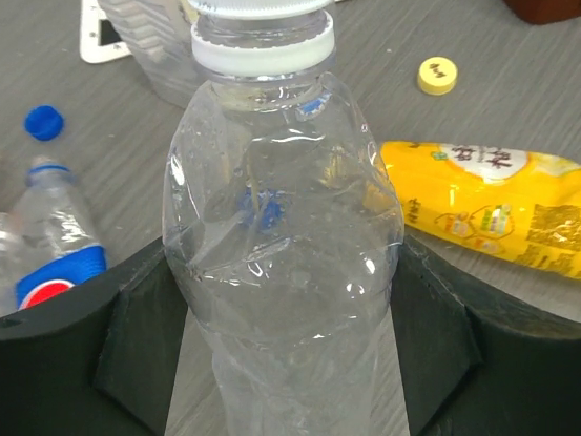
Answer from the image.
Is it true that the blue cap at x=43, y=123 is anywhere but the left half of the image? no
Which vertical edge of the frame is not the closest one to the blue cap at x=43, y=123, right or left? right
